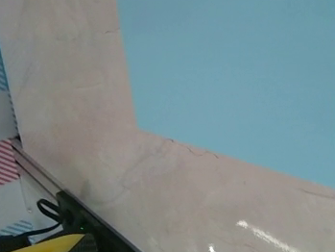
Q: distance camera the spot at pixel x=296, y=86
A rough figure will do.
A: Approximately 193 mm
Q: What's the depth to the spot at pixel x=230, y=179? A rough figure will do.
A: Approximately 260 mm
Q: Work out whether the spot at pixel x=67, y=186 or the paper at x=229, y=22 is the more distant one.
A: The spot at pixel x=67, y=186
Q: Which object lies further away from the lens, the spot at pixel x=24, y=31 or the spot at pixel x=71, y=238?
A: The spot at pixel x=24, y=31
Q: Identify whichever of the spot at pixel x=298, y=200 and the spot at pixel x=114, y=222 lies farther from the camera.
A: The spot at pixel x=114, y=222
Q: How far apart are the spot at pixel x=114, y=222 and the paper at x=229, y=22 in real space, point to point? A rough figure will do.
A: Approximately 306 mm
